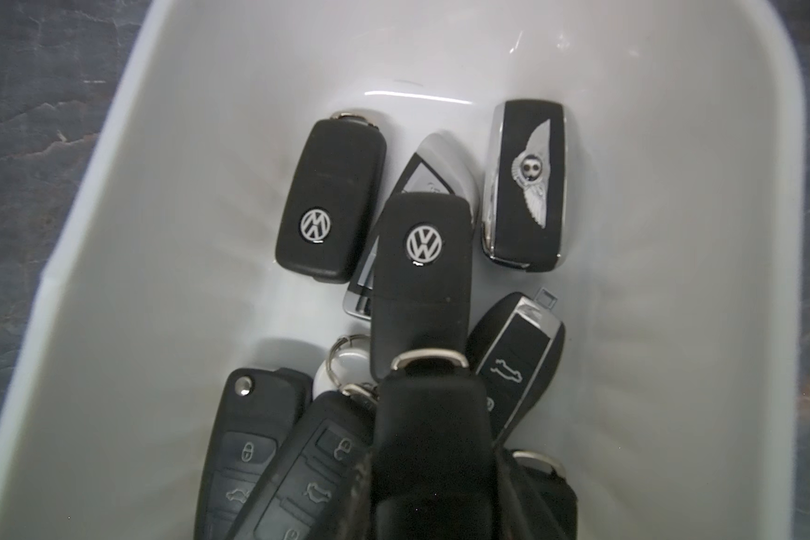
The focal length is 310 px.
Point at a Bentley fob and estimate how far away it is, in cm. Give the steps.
Pixel: (526, 182)
Endpoints: (516, 268), (536, 100)
Size in the image = √((536 − 516)² + (268 − 100)²) = 169 px
Physical size ≈ 6.4 cm
Distance from the camera = focal length × physical size ÷ size in the image = 310 × 6.4 ÷ 169 = 11.7 cm
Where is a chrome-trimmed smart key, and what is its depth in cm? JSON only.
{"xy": [517, 357], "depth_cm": 10.9}
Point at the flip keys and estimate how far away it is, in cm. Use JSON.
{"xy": [249, 450], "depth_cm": 11.2}
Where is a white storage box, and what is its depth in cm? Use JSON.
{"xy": [190, 145], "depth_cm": 9.1}
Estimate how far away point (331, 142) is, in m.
0.128
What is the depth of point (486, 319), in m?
0.114
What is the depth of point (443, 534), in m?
0.073
